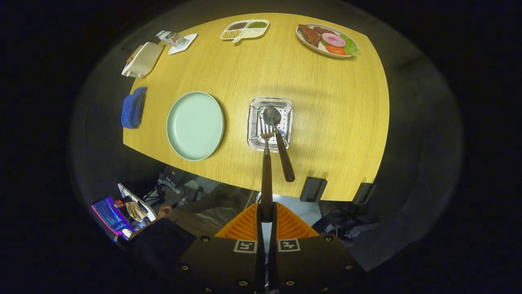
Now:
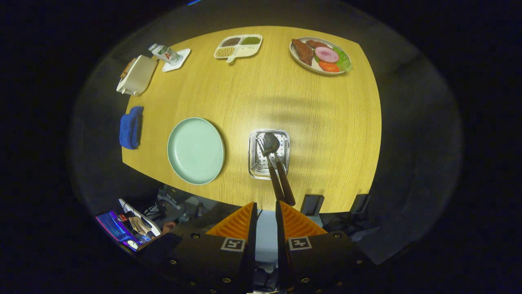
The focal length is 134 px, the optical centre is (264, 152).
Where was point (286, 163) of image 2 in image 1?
[288, 138]
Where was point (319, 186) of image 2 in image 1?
[323, 169]
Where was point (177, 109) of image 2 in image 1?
[180, 86]
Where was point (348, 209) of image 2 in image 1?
[351, 198]
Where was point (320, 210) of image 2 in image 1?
[322, 197]
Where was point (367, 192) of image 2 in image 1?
[371, 181]
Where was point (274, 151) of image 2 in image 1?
[276, 124]
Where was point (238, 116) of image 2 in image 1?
[240, 91]
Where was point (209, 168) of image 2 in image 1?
[207, 143]
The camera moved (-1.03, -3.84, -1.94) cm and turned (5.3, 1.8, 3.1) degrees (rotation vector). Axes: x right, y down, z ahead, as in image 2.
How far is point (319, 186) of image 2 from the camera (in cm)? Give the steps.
Match in image 1: (323, 169)
Lens distortion: too large to triangulate
Estimated depth ≈ 33.4 cm
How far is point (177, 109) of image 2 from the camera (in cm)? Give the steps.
Match in image 1: (180, 86)
Lens distortion: too large to triangulate
Estimated depth ≈ 36.1 cm
